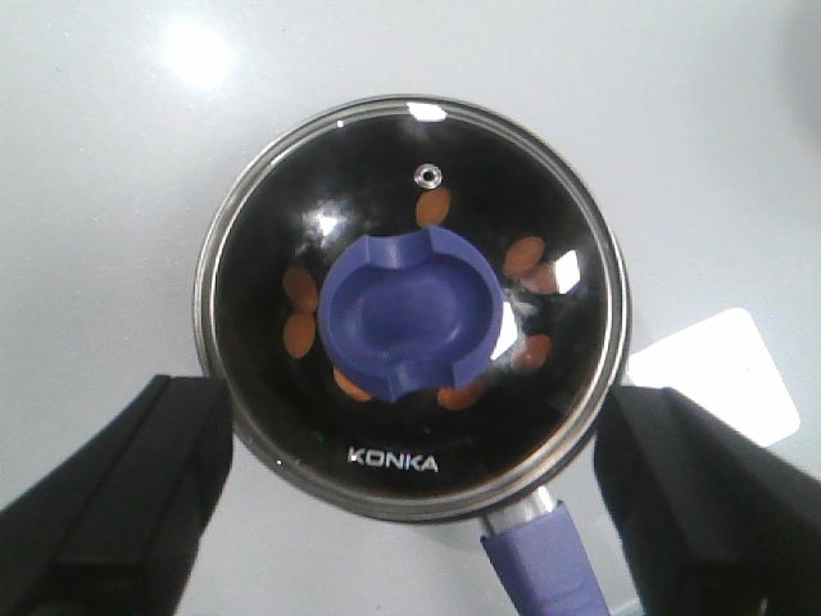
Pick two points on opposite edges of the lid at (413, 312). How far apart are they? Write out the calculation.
Physical size ≈ 17.0 cm
Opposite edges: (317, 119), (506, 497)
Apparent size = sqrt((506 - 317)^2 + (497 - 119)^2) = 423 px
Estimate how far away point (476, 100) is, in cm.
34.8
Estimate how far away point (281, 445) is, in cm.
25.8
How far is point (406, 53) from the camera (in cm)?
35.0
